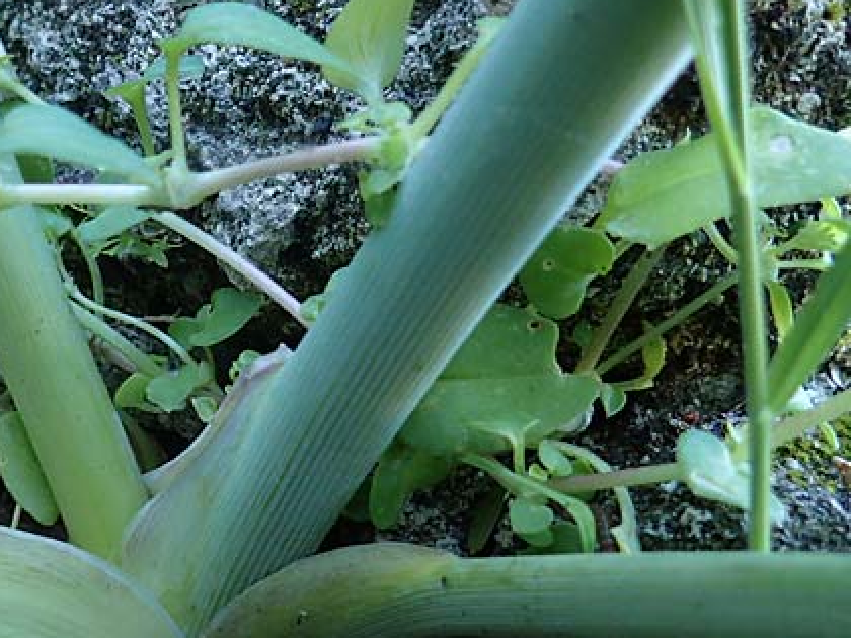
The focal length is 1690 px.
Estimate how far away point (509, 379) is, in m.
0.30
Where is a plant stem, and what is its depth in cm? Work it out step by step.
Location: (274, 167)
Edge pixels: (175, 195), (379, 140)
Apparent size = √((379 - 175)² + (195 - 140)²) = 211 px
Physical size ≈ 3.4 cm
Distance = focal length × physical size / apparent size = 1690 × 3.4 / 211 = 27.2 cm
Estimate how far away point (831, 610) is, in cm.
24.0
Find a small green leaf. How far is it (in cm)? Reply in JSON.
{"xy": [61, 142], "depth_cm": 24.7}
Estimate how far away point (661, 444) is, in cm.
33.0
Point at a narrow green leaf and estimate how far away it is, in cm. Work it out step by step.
Location: (704, 187)
Edge pixels: (598, 217), (849, 146)
Apparent size = √((849 - 598)² + (217 - 146)²) = 261 px
Physical size ≈ 4.4 cm
Distance = focal length × physical size / apparent size = 1690 × 4.4 / 261 = 28.5 cm
